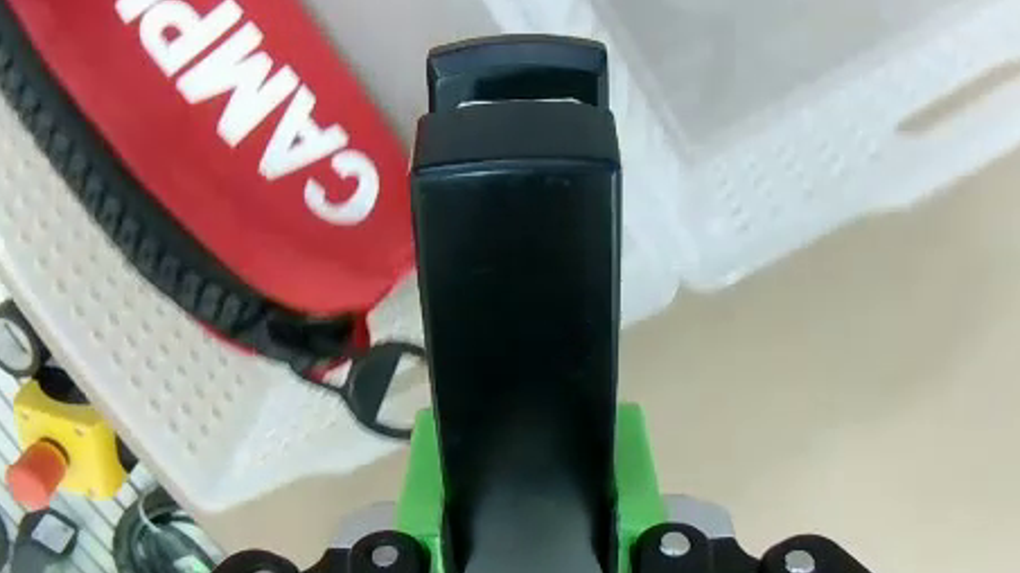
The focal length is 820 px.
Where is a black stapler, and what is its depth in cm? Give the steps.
Position in the image: (515, 348)
Endpoints: (427, 341), (617, 341)
Size in the image = 617 - 427 = 190 px
Real size ≈ 2.5 cm
Distance from the camera = focal length × real size / size in the image = 820 × 2.5 / 190 = 10.8 cm
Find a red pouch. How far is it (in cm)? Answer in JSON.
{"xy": [181, 55], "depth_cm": 24.7}
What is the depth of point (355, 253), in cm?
26.4
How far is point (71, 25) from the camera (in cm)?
21.4
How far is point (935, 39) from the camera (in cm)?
27.3
